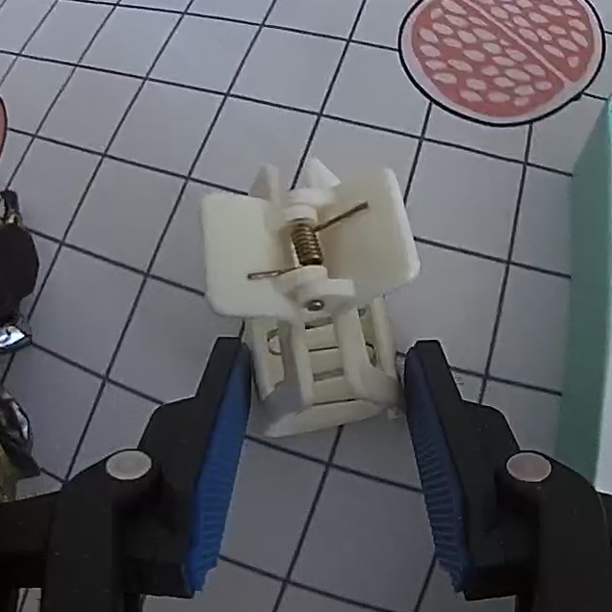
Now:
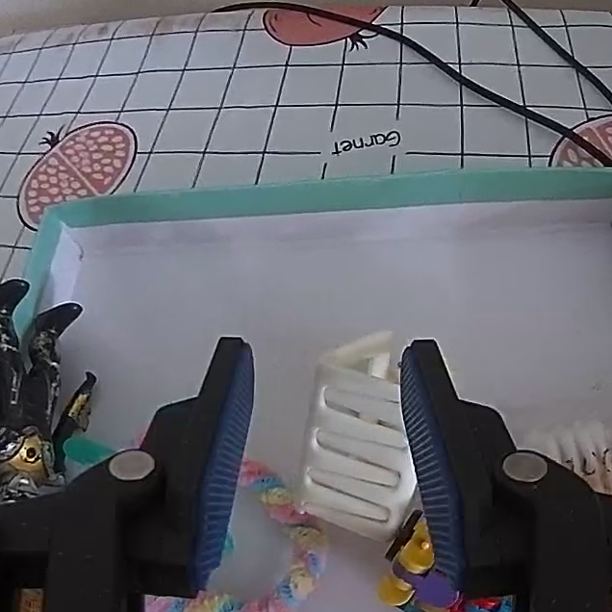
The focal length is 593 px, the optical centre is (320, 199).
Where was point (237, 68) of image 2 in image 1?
out of view
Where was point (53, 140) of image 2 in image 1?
out of view
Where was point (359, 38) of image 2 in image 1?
out of view
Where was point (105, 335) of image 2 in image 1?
out of view
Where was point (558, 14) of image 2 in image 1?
out of view
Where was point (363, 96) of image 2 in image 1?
out of view
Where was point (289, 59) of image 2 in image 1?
out of view
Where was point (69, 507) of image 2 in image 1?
on the gripper
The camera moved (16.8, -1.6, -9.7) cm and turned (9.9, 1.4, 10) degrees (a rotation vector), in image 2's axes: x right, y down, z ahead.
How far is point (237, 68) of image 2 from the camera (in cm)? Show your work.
Match in image 1: out of view, so can't triangulate
Depth ≈ 30.0 cm
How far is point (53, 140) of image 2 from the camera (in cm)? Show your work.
Match in image 1: out of view, so can't triangulate
Depth ≈ 29.5 cm
